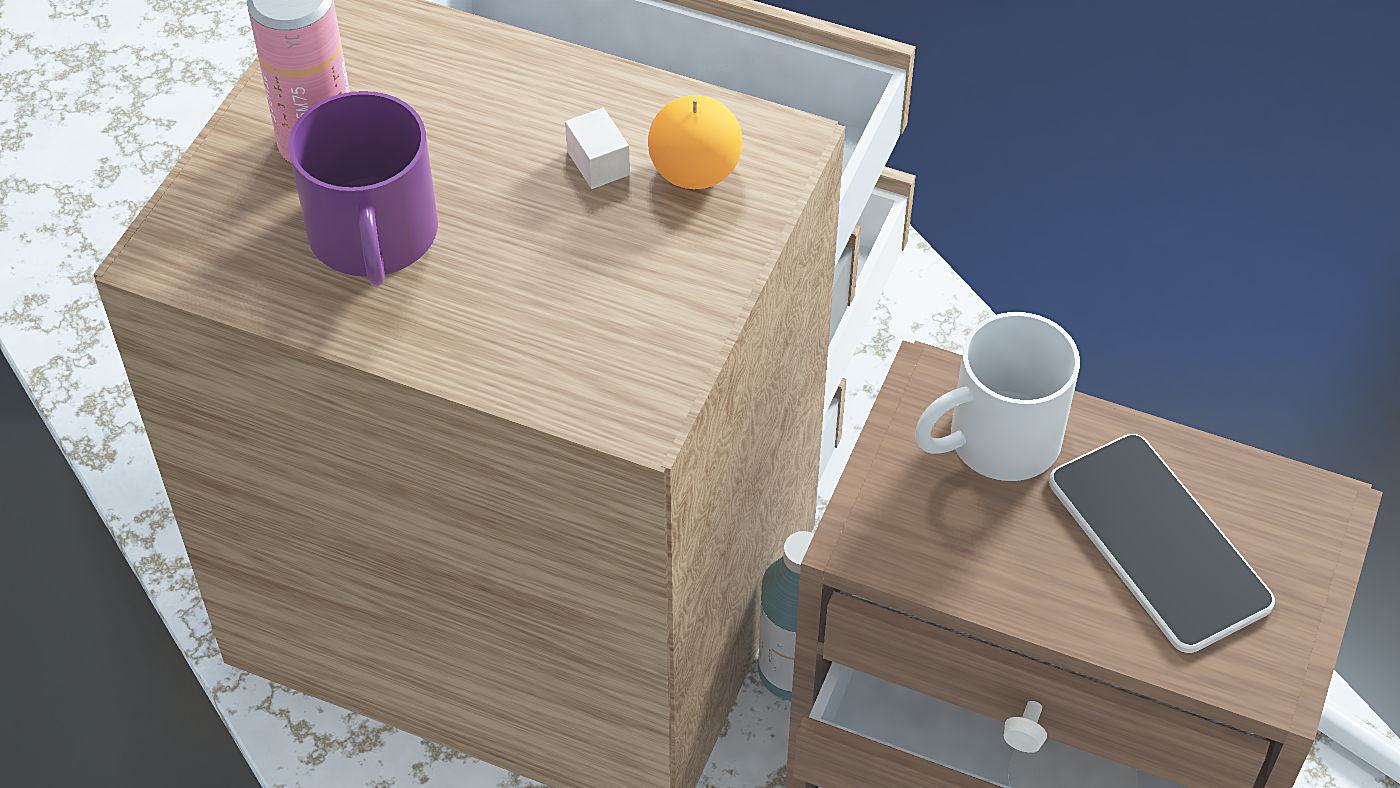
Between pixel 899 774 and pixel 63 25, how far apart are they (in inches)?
49.90

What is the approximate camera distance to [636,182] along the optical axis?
1.462 metres

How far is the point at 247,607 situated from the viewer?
1.699 meters

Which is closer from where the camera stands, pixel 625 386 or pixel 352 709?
pixel 625 386

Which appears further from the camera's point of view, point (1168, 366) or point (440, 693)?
point (1168, 366)

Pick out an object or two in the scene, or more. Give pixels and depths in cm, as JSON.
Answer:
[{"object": "can", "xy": [297, 58], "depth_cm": 138.3}, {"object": "mug", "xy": [1001, 422], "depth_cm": 141.2}]

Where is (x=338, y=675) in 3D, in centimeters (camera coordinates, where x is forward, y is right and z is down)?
(172.9, -28.2, 22.0)

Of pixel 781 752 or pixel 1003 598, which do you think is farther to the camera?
pixel 781 752

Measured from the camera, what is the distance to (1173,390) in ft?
10.119

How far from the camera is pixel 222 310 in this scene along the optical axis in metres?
1.396

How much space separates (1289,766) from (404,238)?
25.36 inches

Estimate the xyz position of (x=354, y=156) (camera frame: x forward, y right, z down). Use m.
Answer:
(1.441, -0.225, -0.154)

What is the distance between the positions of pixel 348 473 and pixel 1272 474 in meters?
0.613

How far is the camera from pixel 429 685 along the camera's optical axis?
1677 millimetres

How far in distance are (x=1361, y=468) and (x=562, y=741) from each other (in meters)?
1.683

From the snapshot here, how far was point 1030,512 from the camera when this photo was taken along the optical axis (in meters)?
1.445

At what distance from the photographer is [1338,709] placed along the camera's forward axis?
174.6 centimetres

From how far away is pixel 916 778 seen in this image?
4.773 ft
